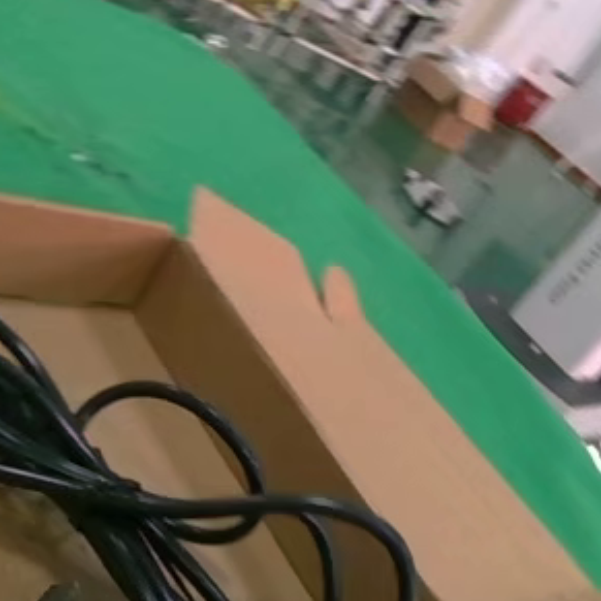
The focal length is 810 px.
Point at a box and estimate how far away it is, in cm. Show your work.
Location: (434, 106)
Endpoints: (407, 78), (474, 136)
Apparent span = √((474 − 407)² + (136 − 78)²) = 89 px
Real span ≈ 61.1 cm
Depth = focal length × real span ÷ apparent span = 810 × 61.1 ÷ 89 = 556.1 cm
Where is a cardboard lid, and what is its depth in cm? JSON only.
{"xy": [490, 560], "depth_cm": 40.8}
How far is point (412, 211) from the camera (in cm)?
387.0
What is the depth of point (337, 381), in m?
0.462
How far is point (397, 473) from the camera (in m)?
0.410
